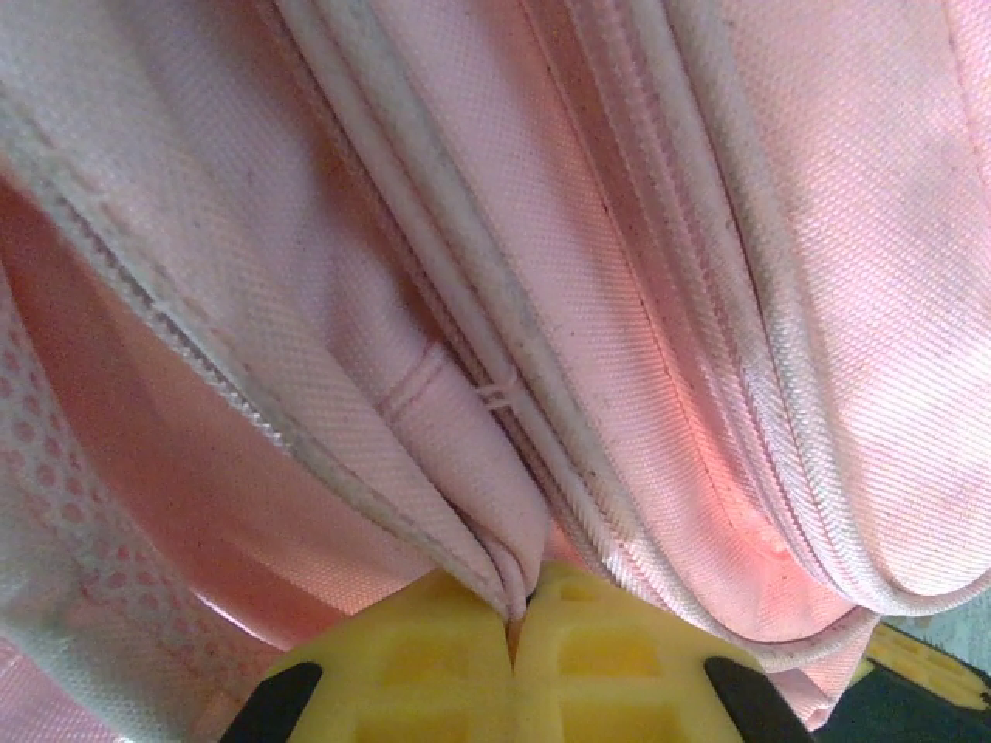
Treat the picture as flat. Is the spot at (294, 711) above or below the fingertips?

below

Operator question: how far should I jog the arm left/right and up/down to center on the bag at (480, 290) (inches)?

left: 0.2 in, then up: 1.9 in

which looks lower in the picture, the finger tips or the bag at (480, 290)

the finger tips

